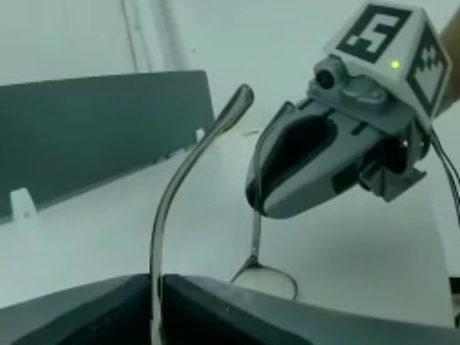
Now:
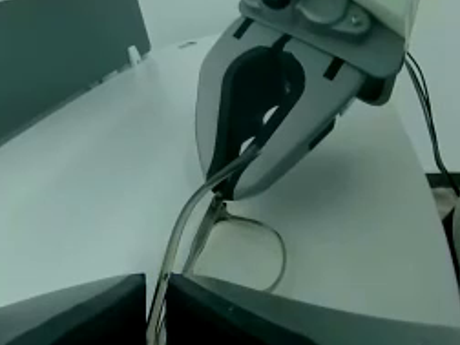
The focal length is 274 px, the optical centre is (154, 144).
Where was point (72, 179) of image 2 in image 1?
[138, 230]
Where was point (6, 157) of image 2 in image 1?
[78, 205]
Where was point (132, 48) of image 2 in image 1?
[199, 130]
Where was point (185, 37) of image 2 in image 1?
[249, 127]
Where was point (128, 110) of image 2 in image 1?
[191, 183]
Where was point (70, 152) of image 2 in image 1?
[137, 209]
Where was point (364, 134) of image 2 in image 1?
[397, 221]
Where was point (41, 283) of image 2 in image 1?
hidden
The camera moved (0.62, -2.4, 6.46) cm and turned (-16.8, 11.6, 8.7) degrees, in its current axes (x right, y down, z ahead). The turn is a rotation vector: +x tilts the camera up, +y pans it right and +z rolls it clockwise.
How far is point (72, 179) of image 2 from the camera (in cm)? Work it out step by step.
In image 1: (138, 230)
Lens distortion: small
Without the rotation = (138, 230) rotated by (16.8, -11.6, -8.7) degrees = (90, 154)
Shift in y = 154 - 179 = -25 px
Pixels from centre = 154 - 144 = 10 px
Depth = (focal length * move down - pixels from centre * move ahead) / shift = (274 * (-2.4) - 10 * 6.46) / (-25) = (-657.6 - 64.6) / (-25) = -722.2 / (-25) = 28.9 cm
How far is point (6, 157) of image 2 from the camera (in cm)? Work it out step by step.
In image 1: (78, 205)
Lens distortion: too large to triangulate
Estimated depth ≈ 42.6 cm
